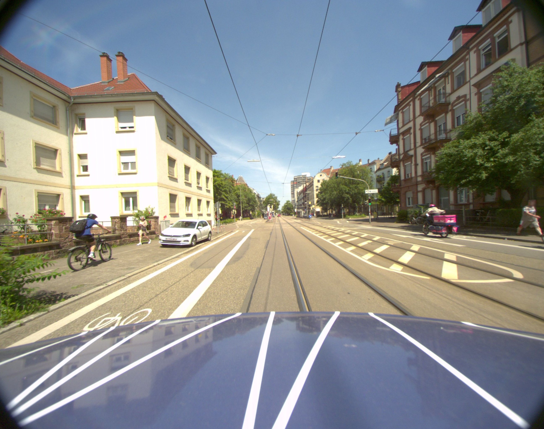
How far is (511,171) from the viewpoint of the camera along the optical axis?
9.45 m

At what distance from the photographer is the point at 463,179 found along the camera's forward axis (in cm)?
1120

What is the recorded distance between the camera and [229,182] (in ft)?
180

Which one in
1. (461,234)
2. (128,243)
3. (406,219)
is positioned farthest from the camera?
(406,219)

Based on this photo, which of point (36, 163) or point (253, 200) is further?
point (253, 200)

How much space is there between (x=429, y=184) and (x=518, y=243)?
643 inches

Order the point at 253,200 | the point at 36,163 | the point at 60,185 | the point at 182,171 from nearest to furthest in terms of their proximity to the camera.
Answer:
the point at 36,163
the point at 60,185
the point at 182,171
the point at 253,200

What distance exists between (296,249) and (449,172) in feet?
37.4

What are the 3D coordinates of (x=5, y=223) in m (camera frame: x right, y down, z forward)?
(-14.30, 0.37, 10.19)

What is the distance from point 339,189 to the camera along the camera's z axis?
1717 inches

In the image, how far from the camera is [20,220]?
28.9ft

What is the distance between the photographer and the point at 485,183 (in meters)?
10.3

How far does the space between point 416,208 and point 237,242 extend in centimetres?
1773

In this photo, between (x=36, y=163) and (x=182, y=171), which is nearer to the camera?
(x=36, y=163)

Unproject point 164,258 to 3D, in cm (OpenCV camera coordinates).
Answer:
(-466, 179, 818)

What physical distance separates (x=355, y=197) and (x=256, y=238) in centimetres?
3754

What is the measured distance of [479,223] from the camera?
1252 centimetres

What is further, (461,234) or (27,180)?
(27,180)

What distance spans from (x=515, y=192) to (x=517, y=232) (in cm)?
433

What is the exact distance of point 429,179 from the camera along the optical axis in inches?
827

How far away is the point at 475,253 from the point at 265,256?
7.17 metres

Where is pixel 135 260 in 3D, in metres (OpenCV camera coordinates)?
(-5.56, 1.76, 7.70)

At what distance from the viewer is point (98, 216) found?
541 inches
